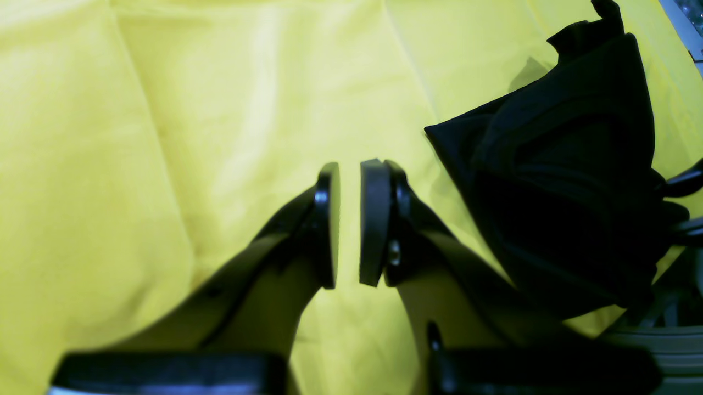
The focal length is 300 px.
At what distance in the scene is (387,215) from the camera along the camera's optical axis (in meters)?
0.098

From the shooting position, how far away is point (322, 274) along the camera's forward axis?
104 mm

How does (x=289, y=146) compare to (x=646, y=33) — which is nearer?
(x=289, y=146)

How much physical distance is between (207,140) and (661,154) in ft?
1.756

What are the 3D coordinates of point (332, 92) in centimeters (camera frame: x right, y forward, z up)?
(-2.1, 25.2, 9.1)

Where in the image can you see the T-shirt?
[565, 191]

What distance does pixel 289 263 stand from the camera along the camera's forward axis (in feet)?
0.267

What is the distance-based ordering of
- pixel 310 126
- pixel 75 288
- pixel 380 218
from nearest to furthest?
pixel 380 218
pixel 75 288
pixel 310 126

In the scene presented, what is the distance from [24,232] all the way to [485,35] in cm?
42.1

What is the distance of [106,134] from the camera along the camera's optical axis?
0.644ft

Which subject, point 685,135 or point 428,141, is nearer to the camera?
point 428,141

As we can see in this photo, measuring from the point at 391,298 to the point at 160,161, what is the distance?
0.612ft

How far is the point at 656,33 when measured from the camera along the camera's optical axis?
1.543 ft

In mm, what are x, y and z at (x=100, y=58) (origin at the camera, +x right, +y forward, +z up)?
(-182, 209, 101)

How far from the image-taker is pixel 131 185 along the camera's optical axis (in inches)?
7.56

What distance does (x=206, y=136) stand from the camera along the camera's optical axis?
0.702ft

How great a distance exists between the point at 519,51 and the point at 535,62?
0.076 ft

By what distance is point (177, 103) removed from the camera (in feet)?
0.705
